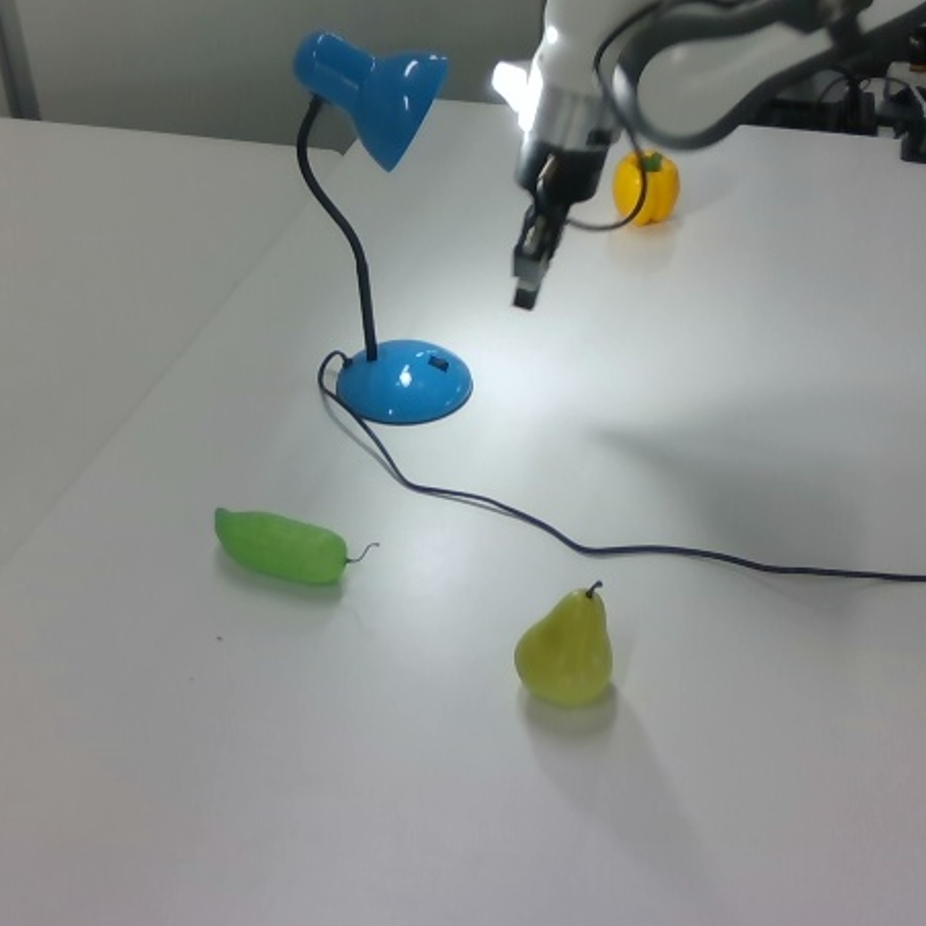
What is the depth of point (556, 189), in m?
1.057
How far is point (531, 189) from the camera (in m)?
1.067
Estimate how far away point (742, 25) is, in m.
0.860
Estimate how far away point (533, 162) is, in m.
1.054
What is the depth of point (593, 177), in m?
1.058
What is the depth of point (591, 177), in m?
1.056
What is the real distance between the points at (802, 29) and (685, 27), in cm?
7.8
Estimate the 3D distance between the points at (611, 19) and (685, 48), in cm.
10.5
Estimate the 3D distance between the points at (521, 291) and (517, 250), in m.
0.078
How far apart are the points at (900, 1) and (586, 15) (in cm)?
23.0
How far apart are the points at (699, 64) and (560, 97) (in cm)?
15.5
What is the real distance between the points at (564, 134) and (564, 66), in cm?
5.5
